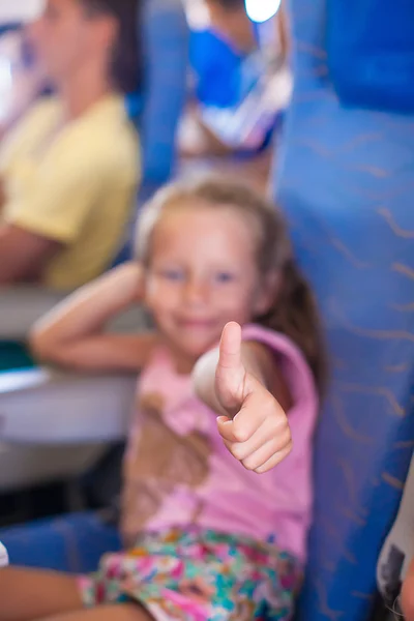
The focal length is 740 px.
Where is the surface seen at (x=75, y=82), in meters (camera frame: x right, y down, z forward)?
(-0.29, -0.50, 1.61)

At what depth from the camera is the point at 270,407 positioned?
51cm

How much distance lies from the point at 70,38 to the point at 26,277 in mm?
517

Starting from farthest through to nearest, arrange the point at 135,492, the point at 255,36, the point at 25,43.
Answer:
the point at 255,36 > the point at 25,43 > the point at 135,492

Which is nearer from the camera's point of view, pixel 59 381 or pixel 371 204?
pixel 371 204

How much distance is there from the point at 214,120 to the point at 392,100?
187cm

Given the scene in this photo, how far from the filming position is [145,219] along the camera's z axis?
3.53ft

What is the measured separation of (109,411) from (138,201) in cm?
56

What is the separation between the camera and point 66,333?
44.4 inches

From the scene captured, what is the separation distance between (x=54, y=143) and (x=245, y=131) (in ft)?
3.05

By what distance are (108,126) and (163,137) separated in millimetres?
147

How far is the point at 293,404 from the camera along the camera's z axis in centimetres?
85

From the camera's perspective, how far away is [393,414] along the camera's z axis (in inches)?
29.3

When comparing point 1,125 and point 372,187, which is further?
point 1,125

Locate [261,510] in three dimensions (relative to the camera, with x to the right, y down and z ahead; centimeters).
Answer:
(6, 24, 88)

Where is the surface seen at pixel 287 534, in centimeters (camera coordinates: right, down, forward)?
(10, 27, 88)

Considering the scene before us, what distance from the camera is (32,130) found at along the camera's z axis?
1.83 m

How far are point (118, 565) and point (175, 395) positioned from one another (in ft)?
0.75

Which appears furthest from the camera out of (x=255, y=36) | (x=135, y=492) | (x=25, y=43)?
(x=255, y=36)

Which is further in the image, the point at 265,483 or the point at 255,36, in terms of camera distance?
the point at 255,36

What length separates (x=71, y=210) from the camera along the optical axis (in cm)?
149

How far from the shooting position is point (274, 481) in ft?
2.87

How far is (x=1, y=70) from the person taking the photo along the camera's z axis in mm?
1815
